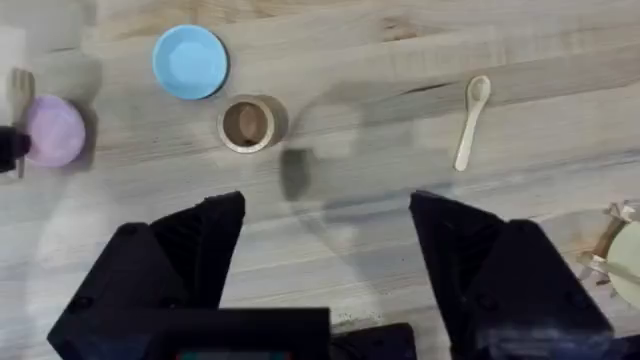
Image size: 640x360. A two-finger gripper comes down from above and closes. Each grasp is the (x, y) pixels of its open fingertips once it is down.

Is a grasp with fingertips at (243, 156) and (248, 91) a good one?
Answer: Yes

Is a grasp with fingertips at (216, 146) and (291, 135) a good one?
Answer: Yes

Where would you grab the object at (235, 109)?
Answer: [[250, 161], [258, 88]]

